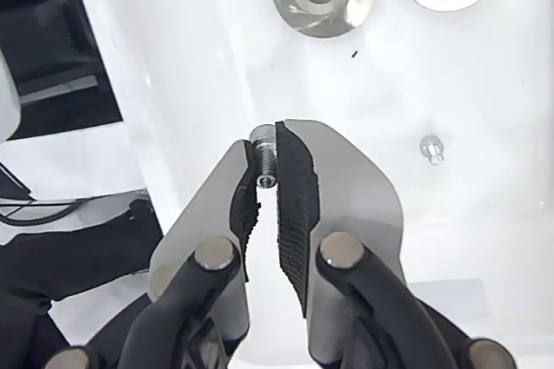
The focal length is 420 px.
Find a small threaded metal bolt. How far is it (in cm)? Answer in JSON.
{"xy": [263, 138], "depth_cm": 13.0}
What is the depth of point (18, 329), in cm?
74.0
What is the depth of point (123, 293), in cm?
126.7
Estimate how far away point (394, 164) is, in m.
0.256
